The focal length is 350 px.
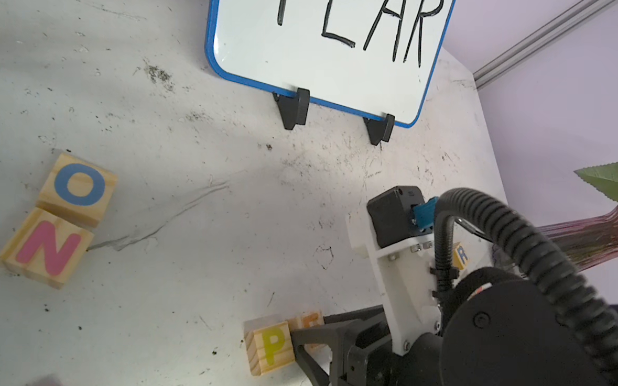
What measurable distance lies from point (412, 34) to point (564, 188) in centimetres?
53.8

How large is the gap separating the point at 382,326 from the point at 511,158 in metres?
0.739

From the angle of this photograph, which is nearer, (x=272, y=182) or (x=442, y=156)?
(x=272, y=182)

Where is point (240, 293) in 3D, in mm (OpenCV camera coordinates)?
(-50, 73, 271)

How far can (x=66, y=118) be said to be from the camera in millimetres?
249

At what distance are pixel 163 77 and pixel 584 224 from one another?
588 mm

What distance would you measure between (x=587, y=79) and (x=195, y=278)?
84.8 cm

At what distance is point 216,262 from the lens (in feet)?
0.885

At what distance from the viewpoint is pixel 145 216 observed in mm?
253

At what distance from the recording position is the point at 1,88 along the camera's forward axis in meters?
0.235

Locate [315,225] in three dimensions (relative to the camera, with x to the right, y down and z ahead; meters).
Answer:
(0.008, 0.031, 0.344)

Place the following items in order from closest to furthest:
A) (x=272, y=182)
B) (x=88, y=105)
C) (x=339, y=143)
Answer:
(x=88, y=105) → (x=272, y=182) → (x=339, y=143)

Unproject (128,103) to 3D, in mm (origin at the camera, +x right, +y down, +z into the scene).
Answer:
(-124, -57, 279)

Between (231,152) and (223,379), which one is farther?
(231,152)

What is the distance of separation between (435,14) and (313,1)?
0.189 m

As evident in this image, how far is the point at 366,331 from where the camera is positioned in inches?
8.17

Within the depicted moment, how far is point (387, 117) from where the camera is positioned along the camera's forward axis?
0.438m

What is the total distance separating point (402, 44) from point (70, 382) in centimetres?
42.0

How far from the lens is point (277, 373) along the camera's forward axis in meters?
0.263

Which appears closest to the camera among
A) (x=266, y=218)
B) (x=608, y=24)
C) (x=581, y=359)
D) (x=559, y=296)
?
(x=559, y=296)

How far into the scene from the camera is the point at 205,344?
0.242 m

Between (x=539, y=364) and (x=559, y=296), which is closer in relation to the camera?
(x=559, y=296)

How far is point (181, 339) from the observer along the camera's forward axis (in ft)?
0.770
